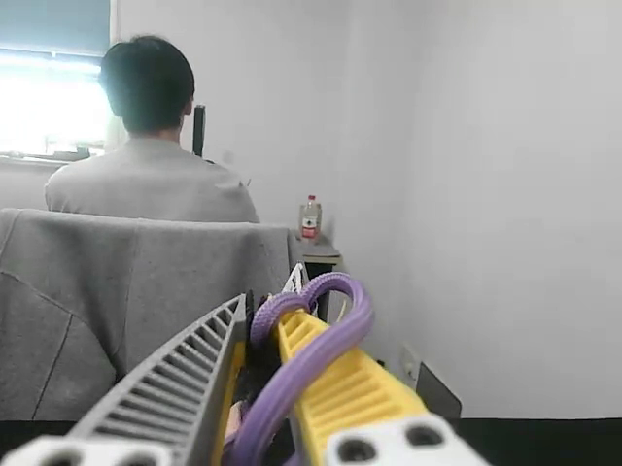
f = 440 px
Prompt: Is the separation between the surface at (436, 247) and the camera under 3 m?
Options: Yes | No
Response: Yes

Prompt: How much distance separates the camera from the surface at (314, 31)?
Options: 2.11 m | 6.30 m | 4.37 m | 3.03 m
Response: 2.11 m

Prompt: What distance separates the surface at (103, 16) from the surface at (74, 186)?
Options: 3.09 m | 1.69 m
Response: 1.69 m

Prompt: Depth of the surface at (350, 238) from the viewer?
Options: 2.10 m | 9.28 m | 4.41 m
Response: 2.10 m

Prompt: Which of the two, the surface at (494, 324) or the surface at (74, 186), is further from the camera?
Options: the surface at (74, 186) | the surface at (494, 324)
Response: the surface at (494, 324)

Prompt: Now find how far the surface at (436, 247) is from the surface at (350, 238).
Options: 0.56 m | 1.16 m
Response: 0.56 m

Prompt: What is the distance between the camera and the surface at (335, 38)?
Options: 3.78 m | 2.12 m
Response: 2.12 m

